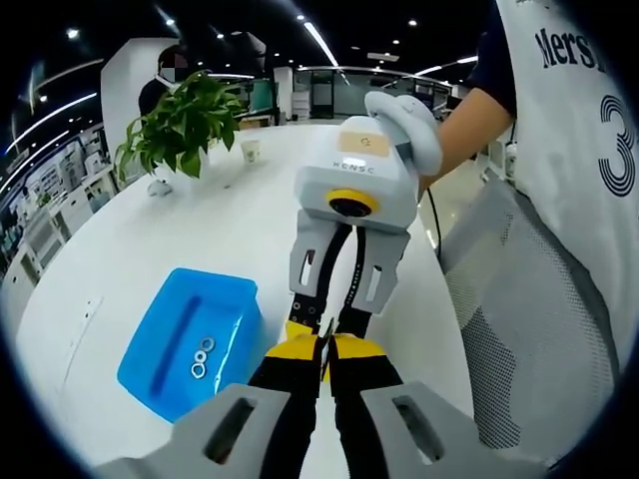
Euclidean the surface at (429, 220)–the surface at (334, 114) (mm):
4879
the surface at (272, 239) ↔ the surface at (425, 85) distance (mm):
6457
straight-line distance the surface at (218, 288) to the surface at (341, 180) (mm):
204
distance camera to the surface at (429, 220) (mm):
1841
